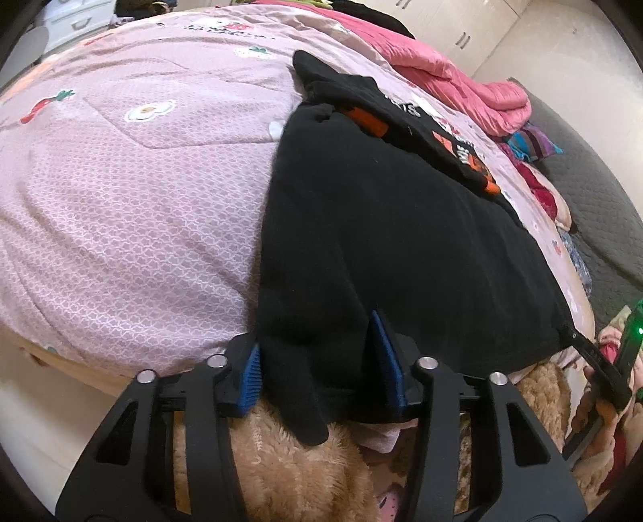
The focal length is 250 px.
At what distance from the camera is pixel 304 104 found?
203mm

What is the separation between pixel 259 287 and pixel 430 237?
0.108 meters

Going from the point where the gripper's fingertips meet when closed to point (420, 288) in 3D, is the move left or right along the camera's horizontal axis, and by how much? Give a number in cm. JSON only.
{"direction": "right", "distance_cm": 5.3}

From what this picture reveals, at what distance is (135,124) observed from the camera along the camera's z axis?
11.0 centimetres

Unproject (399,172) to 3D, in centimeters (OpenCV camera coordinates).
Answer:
(5.7, -6.1, 16.8)

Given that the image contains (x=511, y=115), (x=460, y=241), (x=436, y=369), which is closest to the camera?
(x=436, y=369)

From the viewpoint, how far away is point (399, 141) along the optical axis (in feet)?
0.794

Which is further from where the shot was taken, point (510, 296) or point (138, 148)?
point (510, 296)

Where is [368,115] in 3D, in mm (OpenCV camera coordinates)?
(48, -143, 220)

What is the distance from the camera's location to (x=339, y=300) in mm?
98

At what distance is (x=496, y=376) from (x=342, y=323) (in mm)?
64

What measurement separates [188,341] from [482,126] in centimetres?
148.5

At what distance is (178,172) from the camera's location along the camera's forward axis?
108 mm

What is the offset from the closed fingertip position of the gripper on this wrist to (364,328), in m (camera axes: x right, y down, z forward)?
(0.019, -0.004, -0.030)

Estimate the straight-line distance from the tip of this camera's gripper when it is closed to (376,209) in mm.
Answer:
67

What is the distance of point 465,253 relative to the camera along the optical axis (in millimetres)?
158

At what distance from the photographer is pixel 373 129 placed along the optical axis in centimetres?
23.3

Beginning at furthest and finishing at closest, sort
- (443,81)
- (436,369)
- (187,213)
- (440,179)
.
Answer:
(443,81), (440,179), (187,213), (436,369)

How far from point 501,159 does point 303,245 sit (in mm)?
963

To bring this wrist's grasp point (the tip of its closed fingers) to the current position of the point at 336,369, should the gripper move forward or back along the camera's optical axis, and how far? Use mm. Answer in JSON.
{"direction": "back", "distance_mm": 39}

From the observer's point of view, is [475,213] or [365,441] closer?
[365,441]

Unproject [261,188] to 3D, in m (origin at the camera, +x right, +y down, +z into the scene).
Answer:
(-0.031, -0.035, 0.124)

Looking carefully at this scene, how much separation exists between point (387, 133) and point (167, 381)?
27.5cm

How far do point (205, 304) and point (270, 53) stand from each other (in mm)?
389

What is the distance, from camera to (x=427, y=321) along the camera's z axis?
121 mm

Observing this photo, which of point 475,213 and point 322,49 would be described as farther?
point 322,49

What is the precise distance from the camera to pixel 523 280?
18.9cm
